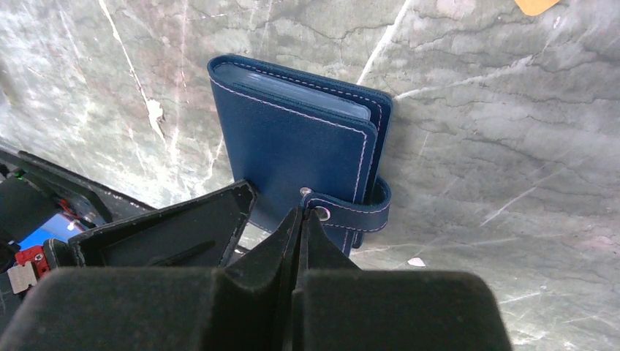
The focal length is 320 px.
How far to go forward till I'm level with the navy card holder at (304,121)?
0.9 cm
